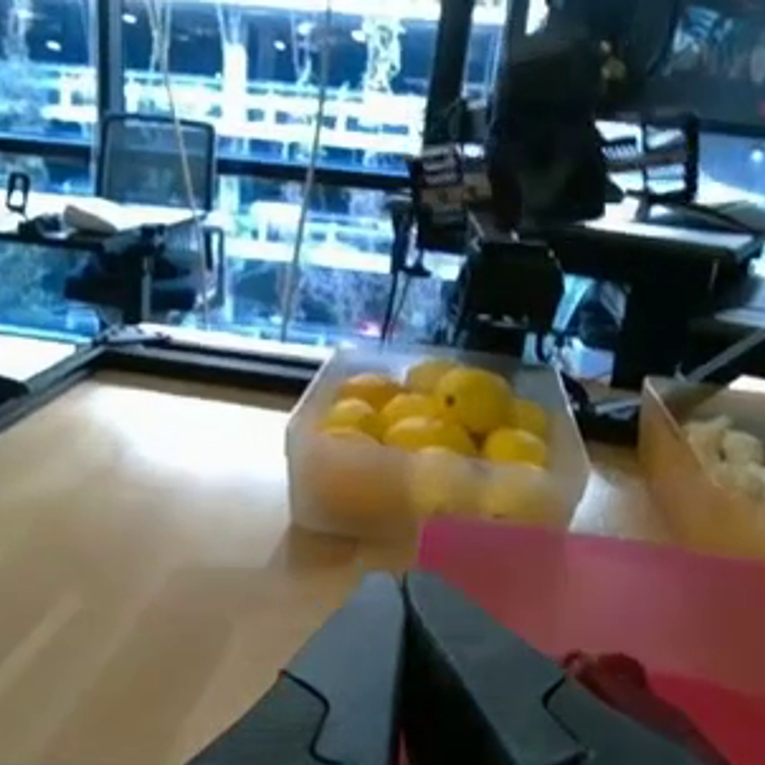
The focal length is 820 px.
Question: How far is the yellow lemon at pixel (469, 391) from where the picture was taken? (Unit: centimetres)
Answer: Approximately 60.0 cm.

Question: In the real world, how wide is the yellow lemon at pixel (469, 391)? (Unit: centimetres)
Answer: 5.6 cm, roughly.

